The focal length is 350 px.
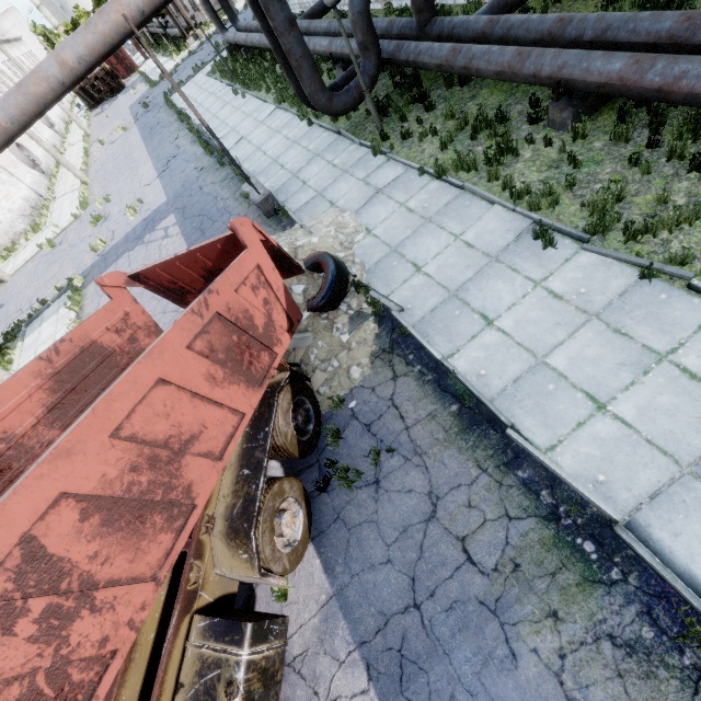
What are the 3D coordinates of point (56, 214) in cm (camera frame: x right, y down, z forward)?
(-2069, -959, 2466)

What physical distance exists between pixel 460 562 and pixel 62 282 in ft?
66.9

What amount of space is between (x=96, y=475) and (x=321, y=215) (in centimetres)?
846

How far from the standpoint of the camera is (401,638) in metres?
4.33

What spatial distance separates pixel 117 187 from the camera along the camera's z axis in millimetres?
20844

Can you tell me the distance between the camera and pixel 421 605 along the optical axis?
4.41 meters

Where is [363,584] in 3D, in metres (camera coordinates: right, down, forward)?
(0.17, 3.21, 4.81)

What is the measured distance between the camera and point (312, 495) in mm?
5773

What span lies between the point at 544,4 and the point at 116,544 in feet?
50.6

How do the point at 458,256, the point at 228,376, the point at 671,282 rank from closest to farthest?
1. the point at 228,376
2. the point at 671,282
3. the point at 458,256

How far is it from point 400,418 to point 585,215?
15.7 ft

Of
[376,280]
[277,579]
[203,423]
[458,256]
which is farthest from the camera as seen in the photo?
[376,280]

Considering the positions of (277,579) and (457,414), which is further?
(457,414)

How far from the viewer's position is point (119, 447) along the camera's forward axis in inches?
114

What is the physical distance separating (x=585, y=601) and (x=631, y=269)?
14.9 ft

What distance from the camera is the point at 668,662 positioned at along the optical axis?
334 centimetres

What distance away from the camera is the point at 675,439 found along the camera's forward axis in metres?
4.12

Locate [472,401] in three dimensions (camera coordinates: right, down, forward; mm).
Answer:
(1858, 775, 5332)

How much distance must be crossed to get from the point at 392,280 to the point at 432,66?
20.7 feet

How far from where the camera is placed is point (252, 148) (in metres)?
14.5

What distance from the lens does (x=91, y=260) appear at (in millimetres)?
16484

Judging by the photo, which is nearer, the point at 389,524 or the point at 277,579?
the point at 277,579

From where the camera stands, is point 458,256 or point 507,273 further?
point 458,256
